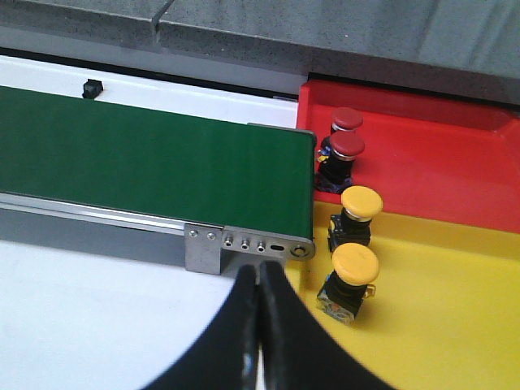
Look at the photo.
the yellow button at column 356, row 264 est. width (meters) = 0.036
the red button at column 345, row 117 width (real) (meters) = 0.035
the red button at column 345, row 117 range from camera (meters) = 0.462
